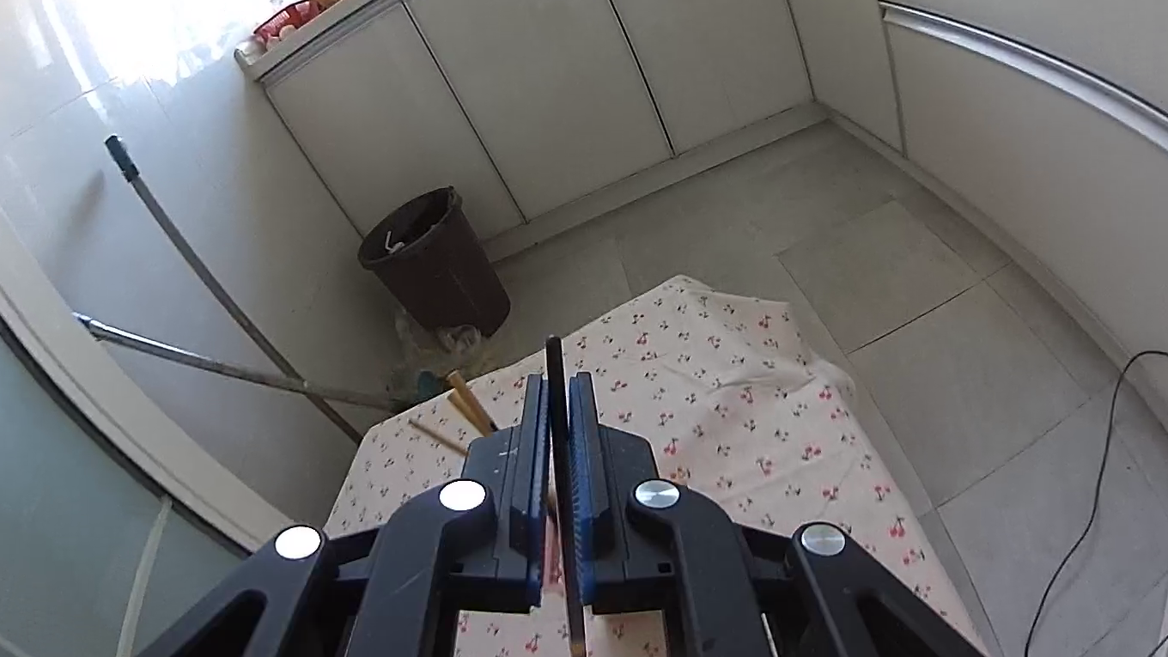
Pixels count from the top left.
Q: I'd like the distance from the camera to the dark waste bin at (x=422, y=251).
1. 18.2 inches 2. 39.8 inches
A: 2
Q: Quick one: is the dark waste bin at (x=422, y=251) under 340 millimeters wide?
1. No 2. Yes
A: 2
